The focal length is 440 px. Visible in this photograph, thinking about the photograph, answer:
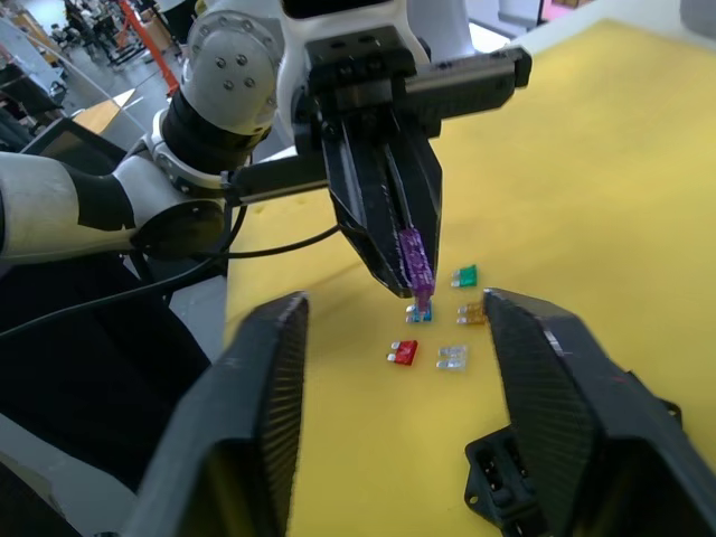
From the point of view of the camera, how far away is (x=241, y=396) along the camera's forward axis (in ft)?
0.20

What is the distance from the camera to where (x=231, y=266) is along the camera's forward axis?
46.0 cm

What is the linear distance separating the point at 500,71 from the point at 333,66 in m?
0.06

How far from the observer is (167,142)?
0.28 m

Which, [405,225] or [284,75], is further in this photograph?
[284,75]

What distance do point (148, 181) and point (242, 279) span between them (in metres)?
0.17

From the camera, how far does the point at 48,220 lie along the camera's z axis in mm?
254

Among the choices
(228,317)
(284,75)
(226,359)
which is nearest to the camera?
(226,359)

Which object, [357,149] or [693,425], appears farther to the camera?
[693,425]

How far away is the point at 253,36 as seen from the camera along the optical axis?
0.22 metres

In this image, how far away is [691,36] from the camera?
0.43 metres

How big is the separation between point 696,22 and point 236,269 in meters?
0.51

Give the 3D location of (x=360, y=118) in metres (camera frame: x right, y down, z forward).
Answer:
(0.000, -0.050, 0.144)

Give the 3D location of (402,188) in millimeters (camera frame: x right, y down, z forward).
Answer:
(12, -24, 130)

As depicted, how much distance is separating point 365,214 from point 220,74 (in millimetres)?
158

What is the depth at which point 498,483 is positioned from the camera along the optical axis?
0.670 ft

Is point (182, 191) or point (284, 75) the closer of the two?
point (284, 75)

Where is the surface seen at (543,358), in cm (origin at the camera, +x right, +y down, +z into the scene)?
(3.0, 1.5, 7.1)

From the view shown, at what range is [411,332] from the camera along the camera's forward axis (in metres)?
0.31

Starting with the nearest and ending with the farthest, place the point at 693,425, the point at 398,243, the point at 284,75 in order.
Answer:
the point at 398,243 → the point at 284,75 → the point at 693,425

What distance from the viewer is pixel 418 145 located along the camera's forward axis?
5.61 inches

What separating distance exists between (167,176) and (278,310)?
25.0cm

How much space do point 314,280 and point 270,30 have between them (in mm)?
214
